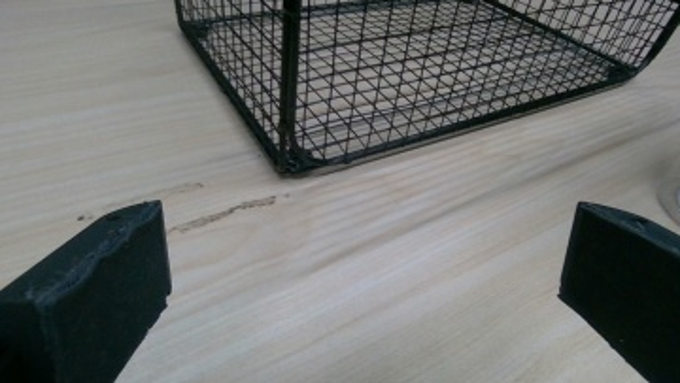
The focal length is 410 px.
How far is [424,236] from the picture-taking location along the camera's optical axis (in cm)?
19.9

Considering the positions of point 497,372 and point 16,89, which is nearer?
point 497,372

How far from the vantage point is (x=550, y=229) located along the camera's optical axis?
0.691 feet

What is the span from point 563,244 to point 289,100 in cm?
15.1

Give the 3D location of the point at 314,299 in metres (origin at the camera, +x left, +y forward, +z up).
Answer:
(0.011, 0.169, -0.044)

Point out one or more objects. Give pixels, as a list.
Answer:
- basket (401, 59)

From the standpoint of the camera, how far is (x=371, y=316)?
165mm

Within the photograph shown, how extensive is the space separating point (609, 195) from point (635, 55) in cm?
21.7

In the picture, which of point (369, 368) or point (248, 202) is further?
point (248, 202)

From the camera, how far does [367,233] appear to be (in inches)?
7.79

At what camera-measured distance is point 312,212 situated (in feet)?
0.670

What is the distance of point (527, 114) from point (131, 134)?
0.262 m

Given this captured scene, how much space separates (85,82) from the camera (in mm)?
274

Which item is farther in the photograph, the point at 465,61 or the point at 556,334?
the point at 465,61

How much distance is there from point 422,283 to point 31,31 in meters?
0.363

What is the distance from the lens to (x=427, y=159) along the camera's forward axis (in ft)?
0.800

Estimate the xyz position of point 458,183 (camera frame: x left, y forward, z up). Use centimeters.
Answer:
(-6.6, 23.0, 0.4)

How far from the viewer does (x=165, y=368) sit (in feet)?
0.467
